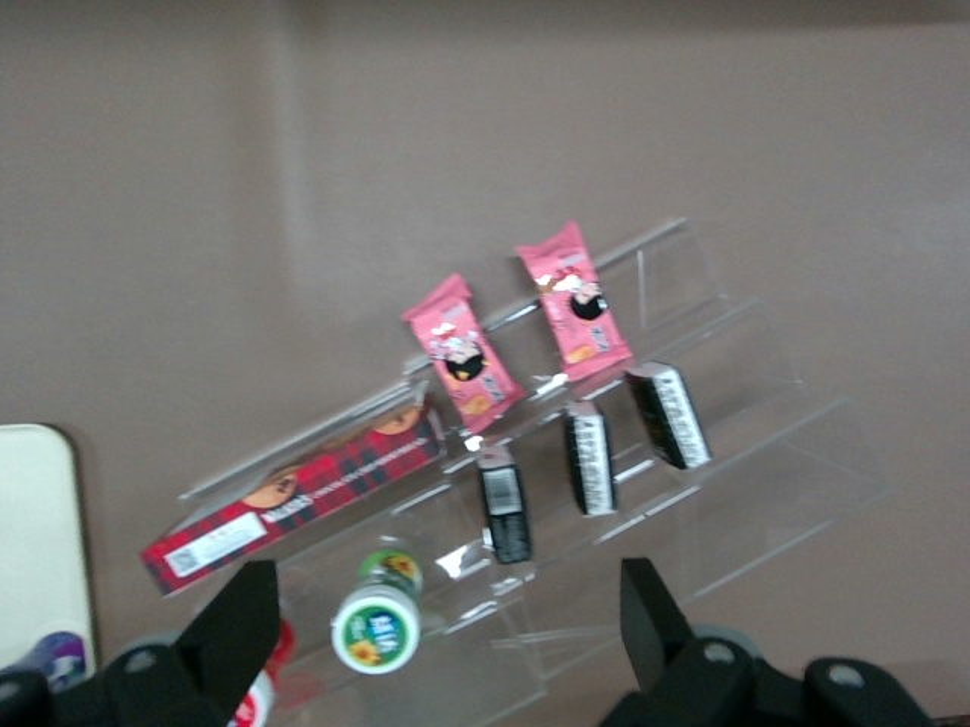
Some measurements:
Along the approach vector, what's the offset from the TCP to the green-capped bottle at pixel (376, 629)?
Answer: 21.2 cm
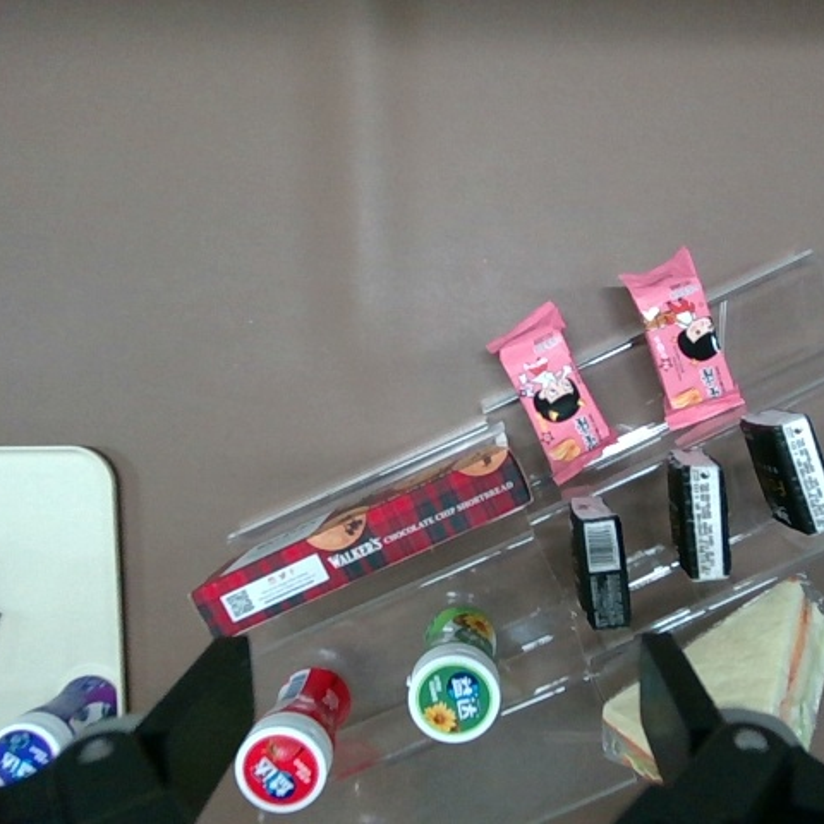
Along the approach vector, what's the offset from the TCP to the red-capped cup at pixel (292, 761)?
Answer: 21.4 cm
